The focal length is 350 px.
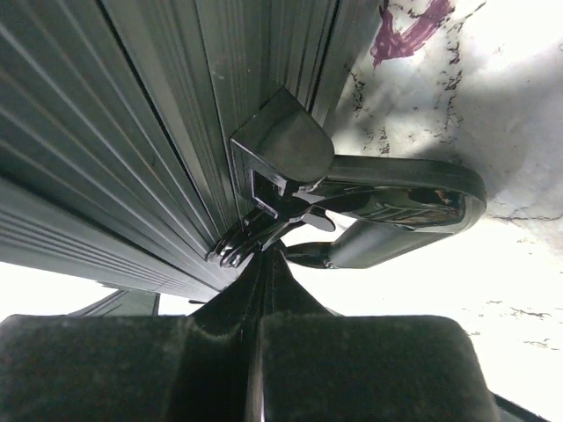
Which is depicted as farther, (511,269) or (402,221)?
(511,269)

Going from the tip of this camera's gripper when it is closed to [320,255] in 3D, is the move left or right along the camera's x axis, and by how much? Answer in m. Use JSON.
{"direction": "right", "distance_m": 0.026}

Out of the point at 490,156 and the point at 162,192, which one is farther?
the point at 490,156

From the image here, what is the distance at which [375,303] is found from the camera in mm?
281

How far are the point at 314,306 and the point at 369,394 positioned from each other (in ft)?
0.186

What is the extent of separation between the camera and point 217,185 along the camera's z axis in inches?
3.40

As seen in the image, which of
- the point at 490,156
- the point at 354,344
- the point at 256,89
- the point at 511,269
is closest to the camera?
the point at 354,344

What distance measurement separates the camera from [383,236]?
0.127 m

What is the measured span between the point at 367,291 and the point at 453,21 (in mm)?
225

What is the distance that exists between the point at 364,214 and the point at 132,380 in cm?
7.5

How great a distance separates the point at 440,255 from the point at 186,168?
12.0cm

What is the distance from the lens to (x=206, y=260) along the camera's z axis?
0.446 ft

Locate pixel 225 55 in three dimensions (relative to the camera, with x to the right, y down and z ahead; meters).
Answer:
(-0.008, -0.023, 0.050)

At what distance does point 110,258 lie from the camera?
0.072 metres

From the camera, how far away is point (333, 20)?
66mm

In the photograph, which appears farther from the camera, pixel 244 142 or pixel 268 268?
pixel 268 268

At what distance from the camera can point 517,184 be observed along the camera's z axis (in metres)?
0.091

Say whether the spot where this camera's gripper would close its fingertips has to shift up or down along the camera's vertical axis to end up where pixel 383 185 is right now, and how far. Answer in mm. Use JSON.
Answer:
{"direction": "up", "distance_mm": 26}

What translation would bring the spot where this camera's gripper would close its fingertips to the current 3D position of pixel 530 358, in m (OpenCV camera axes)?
(0.115, 0.045, 0.002)

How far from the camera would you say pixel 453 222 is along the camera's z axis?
96mm

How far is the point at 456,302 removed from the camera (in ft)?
0.548

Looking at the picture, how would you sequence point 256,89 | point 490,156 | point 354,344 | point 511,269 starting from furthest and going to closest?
point 511,269, point 490,156, point 256,89, point 354,344

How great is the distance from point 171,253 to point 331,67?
0.067 m

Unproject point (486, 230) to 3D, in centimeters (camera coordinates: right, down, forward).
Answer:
(6.7, 0.6, 11.3)

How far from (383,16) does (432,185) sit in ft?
0.144

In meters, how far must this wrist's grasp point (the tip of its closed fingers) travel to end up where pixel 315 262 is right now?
0.051

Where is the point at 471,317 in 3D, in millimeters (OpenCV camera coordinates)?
(92, 51, 167)
